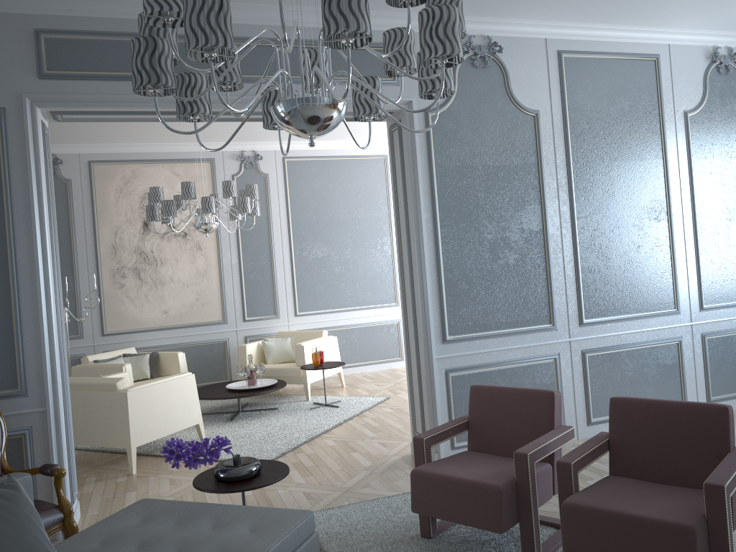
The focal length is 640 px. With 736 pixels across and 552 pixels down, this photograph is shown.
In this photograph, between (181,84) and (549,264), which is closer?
(181,84)

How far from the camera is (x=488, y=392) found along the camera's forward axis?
10.1 feet

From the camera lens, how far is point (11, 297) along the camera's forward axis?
3.16m

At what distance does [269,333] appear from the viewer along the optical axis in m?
7.22

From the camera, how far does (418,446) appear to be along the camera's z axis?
286 cm

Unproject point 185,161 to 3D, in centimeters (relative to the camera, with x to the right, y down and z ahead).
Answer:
(-200, -113, 696)

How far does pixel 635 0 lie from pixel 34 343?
12.9ft

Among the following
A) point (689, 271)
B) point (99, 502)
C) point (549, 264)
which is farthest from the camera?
point (689, 271)

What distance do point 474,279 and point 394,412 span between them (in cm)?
186

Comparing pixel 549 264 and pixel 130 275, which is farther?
pixel 130 275

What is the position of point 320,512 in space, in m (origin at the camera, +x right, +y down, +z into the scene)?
(-0.24, 1.27, 3.26)

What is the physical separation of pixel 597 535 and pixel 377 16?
9.80 feet

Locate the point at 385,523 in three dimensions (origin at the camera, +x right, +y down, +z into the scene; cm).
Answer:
(8, 124, 306)

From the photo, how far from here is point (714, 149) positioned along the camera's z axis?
4647mm

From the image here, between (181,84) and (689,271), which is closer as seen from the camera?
(181,84)

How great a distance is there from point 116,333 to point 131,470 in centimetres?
276

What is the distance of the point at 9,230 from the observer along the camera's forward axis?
3.16 m

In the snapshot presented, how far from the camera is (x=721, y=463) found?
2228 mm

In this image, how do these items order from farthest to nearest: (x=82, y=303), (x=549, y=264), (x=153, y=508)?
(x=82, y=303) > (x=549, y=264) > (x=153, y=508)

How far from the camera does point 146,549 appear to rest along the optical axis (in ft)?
6.97

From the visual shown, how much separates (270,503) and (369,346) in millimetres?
4161

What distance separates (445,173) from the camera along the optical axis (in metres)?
3.95

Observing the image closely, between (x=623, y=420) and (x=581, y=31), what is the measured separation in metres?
2.80
